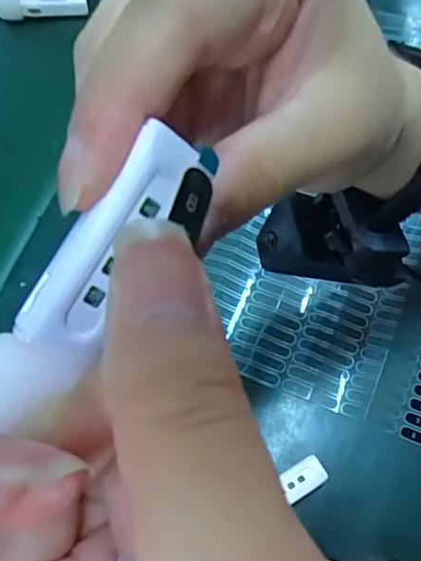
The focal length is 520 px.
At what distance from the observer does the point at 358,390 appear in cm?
28.5

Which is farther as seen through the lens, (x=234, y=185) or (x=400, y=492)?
(x=400, y=492)

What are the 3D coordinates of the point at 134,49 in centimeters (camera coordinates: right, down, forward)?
(-1.2, -3.8, 9.8)

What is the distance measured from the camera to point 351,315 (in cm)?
30.7

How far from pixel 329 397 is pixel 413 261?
0.10 metres

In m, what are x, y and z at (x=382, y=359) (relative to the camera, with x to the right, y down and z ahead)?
(0.100, 0.046, 0.292)

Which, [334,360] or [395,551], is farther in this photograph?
[334,360]

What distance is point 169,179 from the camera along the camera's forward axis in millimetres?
99

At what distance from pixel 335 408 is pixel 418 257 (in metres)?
0.11

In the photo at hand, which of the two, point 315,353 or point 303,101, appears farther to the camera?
point 315,353

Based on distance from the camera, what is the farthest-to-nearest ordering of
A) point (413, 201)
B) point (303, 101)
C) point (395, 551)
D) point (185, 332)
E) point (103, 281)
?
point (395, 551) > point (413, 201) > point (303, 101) > point (103, 281) > point (185, 332)

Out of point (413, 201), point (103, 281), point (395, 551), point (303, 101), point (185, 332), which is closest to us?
point (185, 332)

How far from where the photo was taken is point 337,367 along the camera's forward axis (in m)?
0.29

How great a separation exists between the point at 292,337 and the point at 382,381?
0.190ft

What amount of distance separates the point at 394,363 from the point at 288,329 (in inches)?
2.57

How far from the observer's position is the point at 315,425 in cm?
27.8

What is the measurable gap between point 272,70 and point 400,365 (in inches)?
8.44

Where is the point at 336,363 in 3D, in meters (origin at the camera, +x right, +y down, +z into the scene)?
(0.074, 0.048, 0.295)

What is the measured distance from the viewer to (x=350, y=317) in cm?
30.7

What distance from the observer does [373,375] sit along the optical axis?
0.946 feet

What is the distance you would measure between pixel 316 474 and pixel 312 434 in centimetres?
2.6

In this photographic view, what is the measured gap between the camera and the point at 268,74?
0.13m

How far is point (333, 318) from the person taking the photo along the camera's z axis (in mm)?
307
